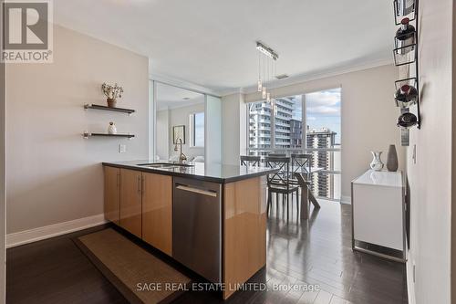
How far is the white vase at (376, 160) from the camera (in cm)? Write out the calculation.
Opposite edges: (376, 151), (376, 170)
True size ≈ 32.3 cm
Size in pixels = 170 - 151 = 19 px
Focal length ≈ 210 px
Depth = focal length · true size / size in pixels = 210 · 32.3 / 19 = 357.0 cm
